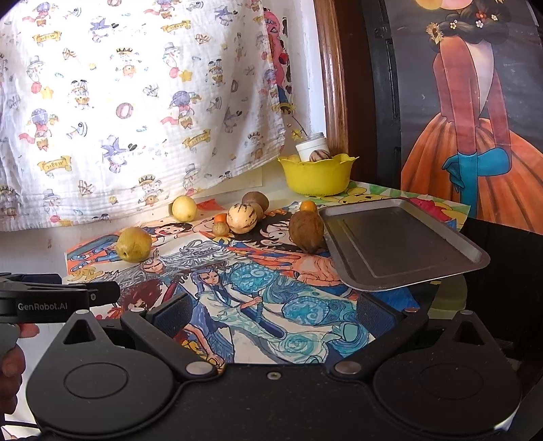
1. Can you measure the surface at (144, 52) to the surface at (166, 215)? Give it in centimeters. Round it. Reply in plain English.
The distance is about 38 cm.
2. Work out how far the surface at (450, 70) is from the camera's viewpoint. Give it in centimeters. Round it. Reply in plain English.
About 56 cm.
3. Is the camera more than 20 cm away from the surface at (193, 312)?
Yes
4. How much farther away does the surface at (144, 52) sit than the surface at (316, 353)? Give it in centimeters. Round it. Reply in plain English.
Roughly 20 cm farther from the camera.
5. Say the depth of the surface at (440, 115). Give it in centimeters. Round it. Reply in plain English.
Its depth is about 65 cm.
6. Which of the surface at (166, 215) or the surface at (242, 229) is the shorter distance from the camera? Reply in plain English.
The nearer one is the surface at (242, 229).
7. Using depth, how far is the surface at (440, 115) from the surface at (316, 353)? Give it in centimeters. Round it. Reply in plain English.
Just about 86 cm.
